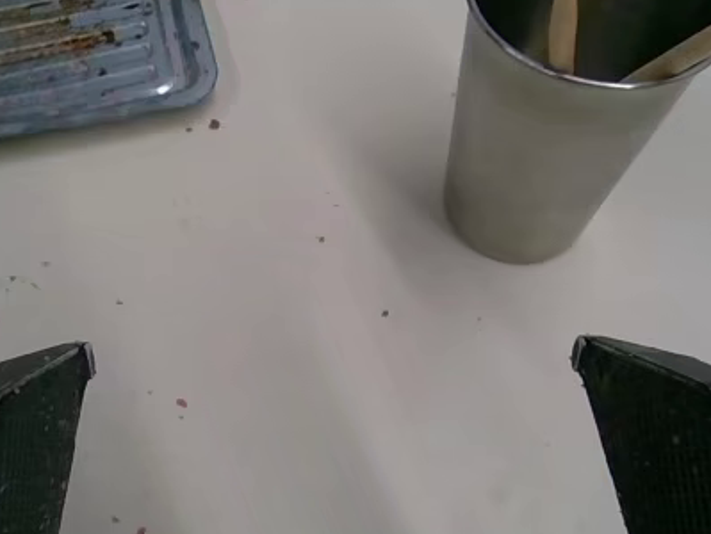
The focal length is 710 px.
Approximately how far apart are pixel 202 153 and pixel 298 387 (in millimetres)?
98

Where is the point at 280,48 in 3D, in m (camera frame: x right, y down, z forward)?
(-0.031, -0.089, 0.287)

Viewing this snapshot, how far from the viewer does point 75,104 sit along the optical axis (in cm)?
25.9

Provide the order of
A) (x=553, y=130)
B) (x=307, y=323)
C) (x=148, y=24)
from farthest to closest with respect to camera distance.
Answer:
(x=148, y=24)
(x=307, y=323)
(x=553, y=130)

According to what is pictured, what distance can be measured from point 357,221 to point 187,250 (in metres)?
0.06

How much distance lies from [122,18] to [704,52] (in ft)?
0.70

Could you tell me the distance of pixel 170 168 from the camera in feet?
0.84

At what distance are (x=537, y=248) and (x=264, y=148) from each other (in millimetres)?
105

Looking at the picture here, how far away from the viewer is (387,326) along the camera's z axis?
232mm

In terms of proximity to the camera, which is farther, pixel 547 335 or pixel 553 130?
pixel 547 335

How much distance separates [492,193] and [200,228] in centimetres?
10.1

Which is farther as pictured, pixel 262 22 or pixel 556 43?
pixel 262 22

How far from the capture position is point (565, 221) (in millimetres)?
222

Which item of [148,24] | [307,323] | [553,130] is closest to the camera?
[553,130]

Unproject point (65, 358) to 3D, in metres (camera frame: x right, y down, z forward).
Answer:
(-0.038, 0.012, 0.089)

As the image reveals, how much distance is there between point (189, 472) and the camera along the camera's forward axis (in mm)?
202

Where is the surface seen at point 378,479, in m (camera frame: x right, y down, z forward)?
(0.007, 0.063, 0.205)

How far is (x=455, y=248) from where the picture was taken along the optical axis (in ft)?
0.81

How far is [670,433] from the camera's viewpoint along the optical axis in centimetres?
8.0

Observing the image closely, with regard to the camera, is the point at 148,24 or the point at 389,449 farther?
the point at 148,24

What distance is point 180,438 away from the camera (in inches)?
8.16

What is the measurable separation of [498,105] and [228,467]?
0.13 m

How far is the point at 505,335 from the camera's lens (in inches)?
9.14
